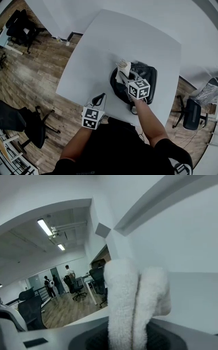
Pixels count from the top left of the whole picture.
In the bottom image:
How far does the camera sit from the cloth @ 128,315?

Depth: 0.067 metres.

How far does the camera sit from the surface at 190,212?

Depth: 0.411 metres.

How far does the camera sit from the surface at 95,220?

Depth: 1.401 metres.

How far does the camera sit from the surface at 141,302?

Depth: 0.074 metres.

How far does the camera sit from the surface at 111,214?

Depth: 1.232 metres.

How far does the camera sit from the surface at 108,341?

Depth: 0.067 metres.

